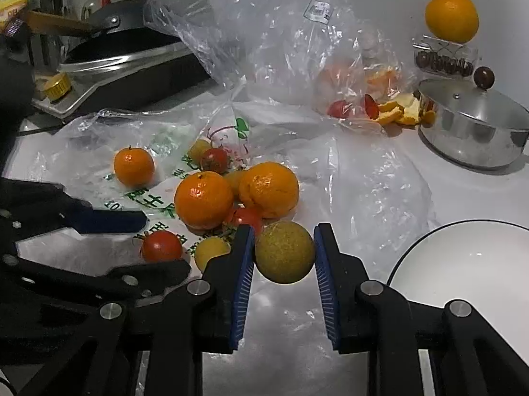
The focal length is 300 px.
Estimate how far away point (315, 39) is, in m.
0.341
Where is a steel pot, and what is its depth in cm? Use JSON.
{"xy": [472, 123], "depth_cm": 26.4}
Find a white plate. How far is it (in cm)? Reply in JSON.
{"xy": [478, 250], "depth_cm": 16.8}
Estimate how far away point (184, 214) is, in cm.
20.1
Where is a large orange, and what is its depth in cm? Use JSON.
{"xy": [204, 199], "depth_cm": 19.9}
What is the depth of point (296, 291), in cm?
16.5
